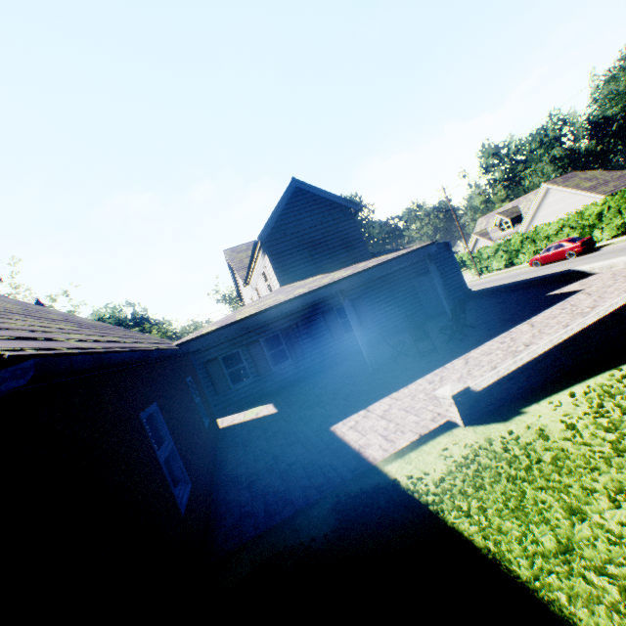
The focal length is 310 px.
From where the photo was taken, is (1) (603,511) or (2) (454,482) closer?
(1) (603,511)

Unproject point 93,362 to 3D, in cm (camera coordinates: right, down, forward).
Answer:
(-189, 42, 269)

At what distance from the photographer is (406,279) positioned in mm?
17188

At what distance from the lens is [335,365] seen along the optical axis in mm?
14914

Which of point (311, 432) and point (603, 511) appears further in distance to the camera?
point (311, 432)

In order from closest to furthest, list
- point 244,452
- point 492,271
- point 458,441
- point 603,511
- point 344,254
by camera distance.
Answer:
1. point 603,511
2. point 458,441
3. point 244,452
4. point 344,254
5. point 492,271

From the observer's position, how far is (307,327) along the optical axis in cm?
1549

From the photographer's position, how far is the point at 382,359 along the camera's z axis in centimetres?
1227

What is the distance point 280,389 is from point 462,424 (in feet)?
33.1

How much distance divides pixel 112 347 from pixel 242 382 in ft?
35.2

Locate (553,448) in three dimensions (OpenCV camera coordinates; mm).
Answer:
(3237, 1826, 4219)

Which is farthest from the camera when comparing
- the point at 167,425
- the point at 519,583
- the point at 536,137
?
the point at 536,137

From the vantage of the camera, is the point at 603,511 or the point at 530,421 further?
the point at 530,421

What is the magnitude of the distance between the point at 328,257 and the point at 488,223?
46449 mm

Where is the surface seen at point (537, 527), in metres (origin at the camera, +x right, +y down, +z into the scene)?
(2.28, 2.18, 3.18)

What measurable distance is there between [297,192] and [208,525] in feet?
47.7

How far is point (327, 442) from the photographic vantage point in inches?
274

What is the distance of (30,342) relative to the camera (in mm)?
2660

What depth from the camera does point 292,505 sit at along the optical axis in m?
5.15

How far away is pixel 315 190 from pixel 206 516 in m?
14.3

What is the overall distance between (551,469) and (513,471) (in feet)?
1.37

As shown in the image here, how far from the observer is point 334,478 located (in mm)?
5414

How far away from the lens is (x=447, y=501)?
3969mm
